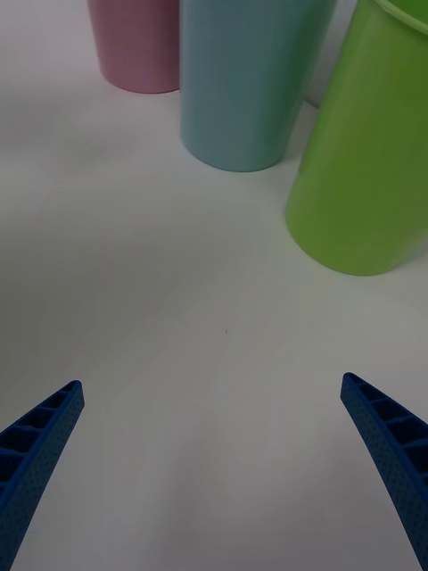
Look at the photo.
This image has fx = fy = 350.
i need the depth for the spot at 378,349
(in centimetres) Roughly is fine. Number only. 34
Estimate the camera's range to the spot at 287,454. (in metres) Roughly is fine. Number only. 0.28
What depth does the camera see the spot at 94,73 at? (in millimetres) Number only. 536
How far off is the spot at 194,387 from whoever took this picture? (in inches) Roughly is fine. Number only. 12
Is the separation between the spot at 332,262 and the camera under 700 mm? yes
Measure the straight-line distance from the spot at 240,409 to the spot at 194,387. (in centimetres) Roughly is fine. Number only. 4
